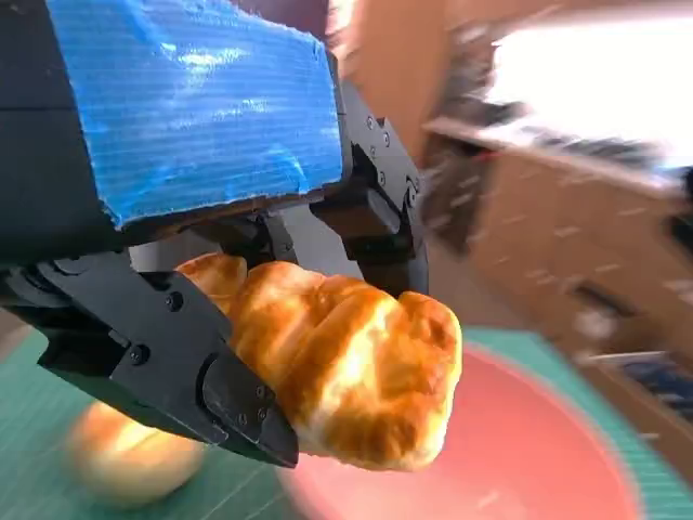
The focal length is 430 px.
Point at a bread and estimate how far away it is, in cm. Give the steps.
Pixel: (133, 463)
Opposite edges: (68, 437), (182, 484)
Apparent size = √((182 − 68)² + (484 − 437)²) = 123 px
Actual size ≈ 7.3 cm
Depth = focal length × actual size ÷ apparent size = 430 × 7.3 ÷ 123 = 25.5 cm
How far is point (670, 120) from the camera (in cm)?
190.3
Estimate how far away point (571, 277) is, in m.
1.961
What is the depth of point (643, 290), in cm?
163.8
